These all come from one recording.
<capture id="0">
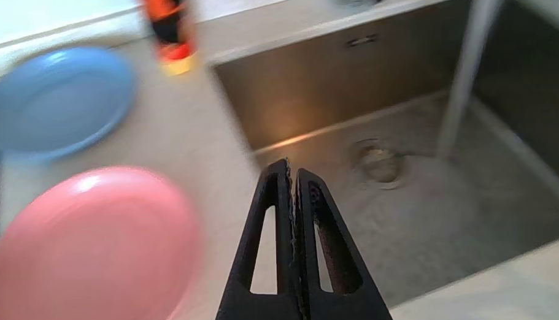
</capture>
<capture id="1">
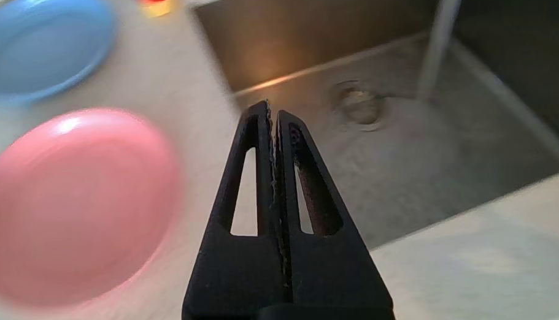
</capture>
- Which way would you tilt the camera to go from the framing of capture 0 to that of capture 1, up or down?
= down
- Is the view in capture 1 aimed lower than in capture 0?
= yes
